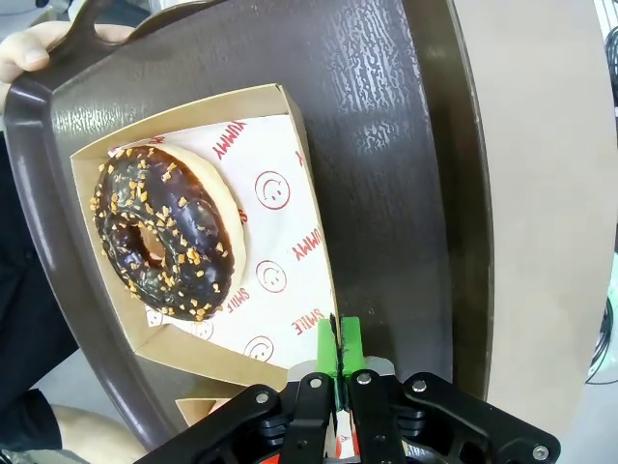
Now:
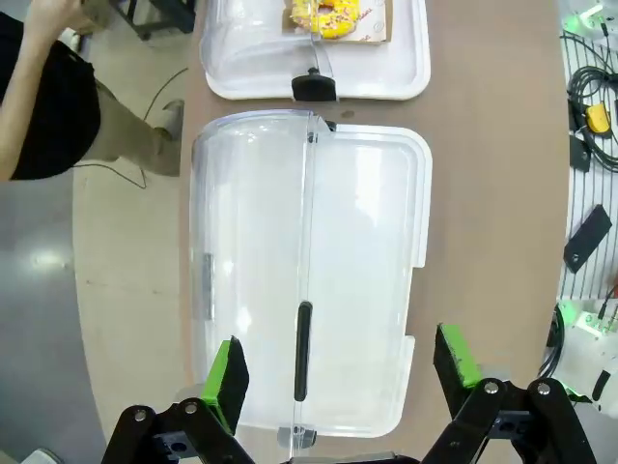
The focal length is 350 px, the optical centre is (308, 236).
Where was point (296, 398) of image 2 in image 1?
out of view
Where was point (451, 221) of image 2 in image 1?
[500, 271]
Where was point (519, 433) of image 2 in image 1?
on the gripper
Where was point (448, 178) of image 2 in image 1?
[495, 229]
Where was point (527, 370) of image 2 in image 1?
[577, 377]
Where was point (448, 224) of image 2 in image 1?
[498, 274]
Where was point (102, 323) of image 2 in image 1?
hidden
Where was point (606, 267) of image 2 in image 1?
out of view
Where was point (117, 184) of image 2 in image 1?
hidden
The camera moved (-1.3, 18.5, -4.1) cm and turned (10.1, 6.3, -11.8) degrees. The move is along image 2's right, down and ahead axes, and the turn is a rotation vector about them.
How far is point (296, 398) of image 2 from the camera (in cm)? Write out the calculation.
In image 1: out of view, so can't triangulate
Depth by eye ≈ 29.6 cm
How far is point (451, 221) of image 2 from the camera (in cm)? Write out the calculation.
In image 1: (500, 271)
Lens distortion: too large to triangulate
Depth by eye ≈ 45.9 cm
